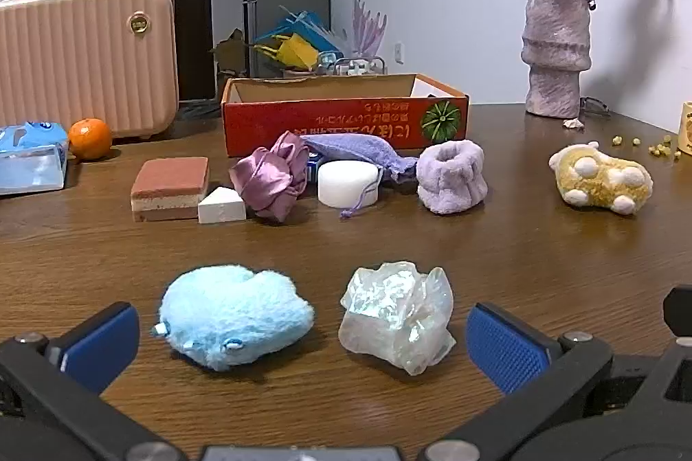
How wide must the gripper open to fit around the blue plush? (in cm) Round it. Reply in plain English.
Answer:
The true width of the blue plush is 9 cm.
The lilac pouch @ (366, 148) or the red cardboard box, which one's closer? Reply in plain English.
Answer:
Of the lilac pouch @ (366, 148) and the red cardboard box, the one nearer the lens is the lilac pouch.
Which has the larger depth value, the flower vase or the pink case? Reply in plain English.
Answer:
Comparing how far the flower vase and the pink case are from the camera, the farther is the flower vase.
